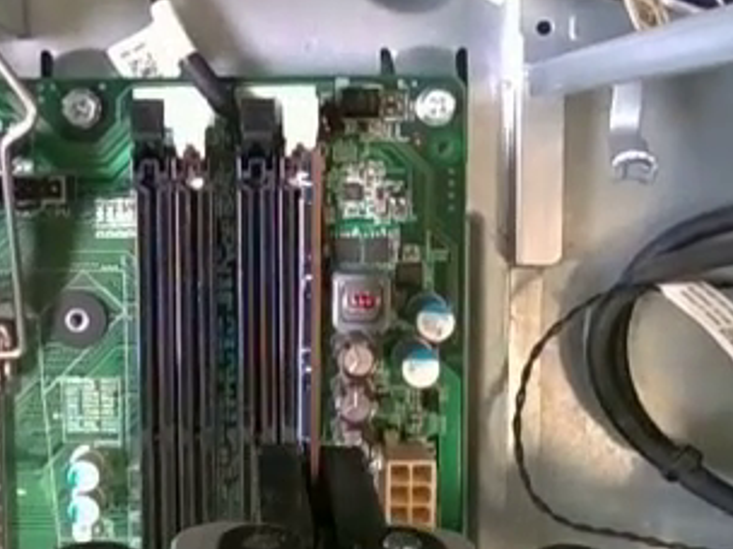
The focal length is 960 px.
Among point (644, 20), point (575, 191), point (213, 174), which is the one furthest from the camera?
point (575, 191)

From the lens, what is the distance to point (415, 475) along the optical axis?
194mm

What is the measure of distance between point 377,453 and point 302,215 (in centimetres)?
5.0

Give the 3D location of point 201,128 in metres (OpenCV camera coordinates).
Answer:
(-0.032, -0.028, 0.178)

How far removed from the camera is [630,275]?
21.3cm

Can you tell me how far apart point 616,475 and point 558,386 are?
0.024 m

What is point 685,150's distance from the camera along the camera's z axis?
217 millimetres

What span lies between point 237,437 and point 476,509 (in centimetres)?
5.8

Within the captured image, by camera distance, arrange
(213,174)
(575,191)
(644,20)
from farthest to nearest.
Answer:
(575,191) > (213,174) > (644,20)

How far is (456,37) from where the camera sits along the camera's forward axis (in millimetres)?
203

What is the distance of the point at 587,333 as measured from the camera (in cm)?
21.7

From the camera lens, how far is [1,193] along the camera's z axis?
0.175 metres

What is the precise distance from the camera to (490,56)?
0.204 meters

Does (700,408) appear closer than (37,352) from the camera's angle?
No

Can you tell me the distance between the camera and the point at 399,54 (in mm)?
202

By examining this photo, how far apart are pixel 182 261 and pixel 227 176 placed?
0.019 meters

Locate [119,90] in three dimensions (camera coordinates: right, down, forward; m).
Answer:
(-0.050, -0.037, 0.186)

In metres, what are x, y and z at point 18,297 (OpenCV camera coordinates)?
(-0.070, 0.005, 0.187)

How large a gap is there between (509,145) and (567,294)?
36 millimetres

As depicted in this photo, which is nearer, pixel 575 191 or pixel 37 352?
pixel 37 352

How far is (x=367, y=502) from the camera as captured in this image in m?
0.142
